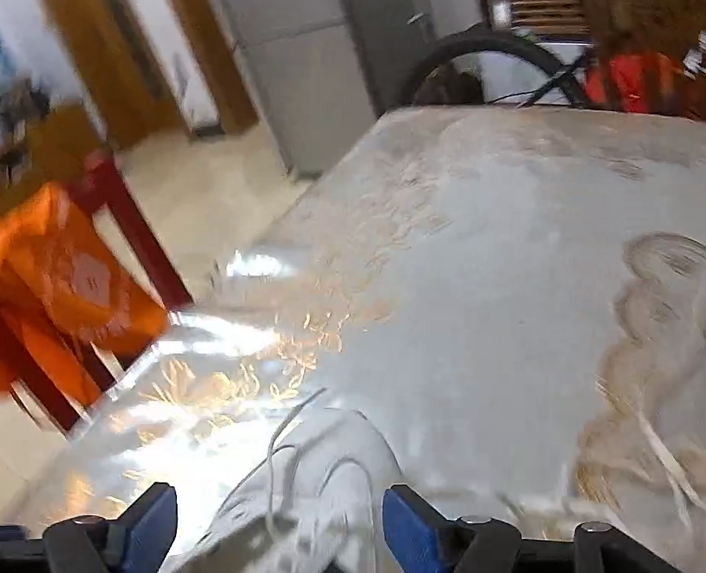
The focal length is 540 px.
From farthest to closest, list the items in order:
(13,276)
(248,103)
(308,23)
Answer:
(248,103) > (308,23) > (13,276)

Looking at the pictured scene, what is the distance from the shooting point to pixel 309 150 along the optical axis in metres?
2.325

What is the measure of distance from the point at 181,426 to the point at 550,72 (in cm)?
140.5

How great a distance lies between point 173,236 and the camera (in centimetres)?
241.7

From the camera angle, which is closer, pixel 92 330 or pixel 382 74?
pixel 92 330

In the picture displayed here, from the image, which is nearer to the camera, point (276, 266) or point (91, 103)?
point (276, 266)

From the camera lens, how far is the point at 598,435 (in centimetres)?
26.5

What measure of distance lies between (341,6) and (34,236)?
1.513 metres

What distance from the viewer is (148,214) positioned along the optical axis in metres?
2.751

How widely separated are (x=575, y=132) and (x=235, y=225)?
1.903 meters

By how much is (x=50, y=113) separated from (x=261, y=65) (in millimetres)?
2199

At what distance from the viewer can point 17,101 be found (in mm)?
3216

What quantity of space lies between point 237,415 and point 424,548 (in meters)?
0.267

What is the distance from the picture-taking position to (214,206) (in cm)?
254.2

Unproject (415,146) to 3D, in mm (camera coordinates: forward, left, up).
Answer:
(611, -73, 160)

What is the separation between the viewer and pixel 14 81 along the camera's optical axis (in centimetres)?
324.6

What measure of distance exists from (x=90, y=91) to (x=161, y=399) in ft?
12.628

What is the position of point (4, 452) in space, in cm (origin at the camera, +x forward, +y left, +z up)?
(151.8, 116.3, -53.5)

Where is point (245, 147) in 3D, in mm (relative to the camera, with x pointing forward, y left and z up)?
(3075, 603, 812)

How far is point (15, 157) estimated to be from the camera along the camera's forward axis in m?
3.177

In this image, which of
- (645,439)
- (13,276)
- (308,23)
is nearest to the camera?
(645,439)

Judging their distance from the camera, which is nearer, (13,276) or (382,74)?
(13,276)

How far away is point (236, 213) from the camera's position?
7.895 ft
